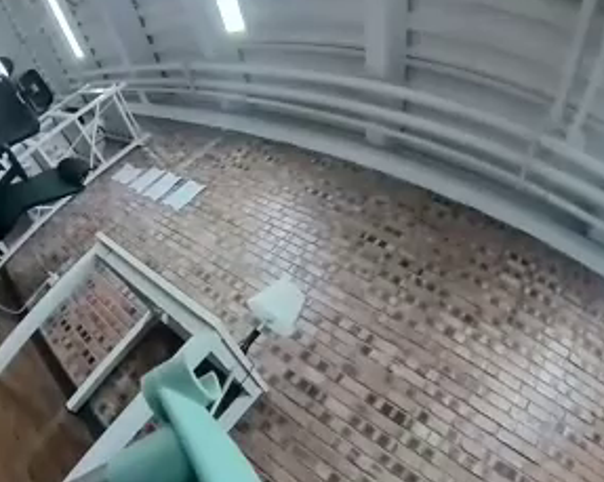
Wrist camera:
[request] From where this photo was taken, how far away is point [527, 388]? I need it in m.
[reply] 1.098
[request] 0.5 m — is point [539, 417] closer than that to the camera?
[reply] no
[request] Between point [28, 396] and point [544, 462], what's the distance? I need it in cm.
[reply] 220.8
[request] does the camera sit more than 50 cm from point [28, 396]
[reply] yes
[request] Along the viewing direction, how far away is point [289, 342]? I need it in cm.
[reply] 138.5
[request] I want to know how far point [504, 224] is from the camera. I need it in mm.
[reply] 1770
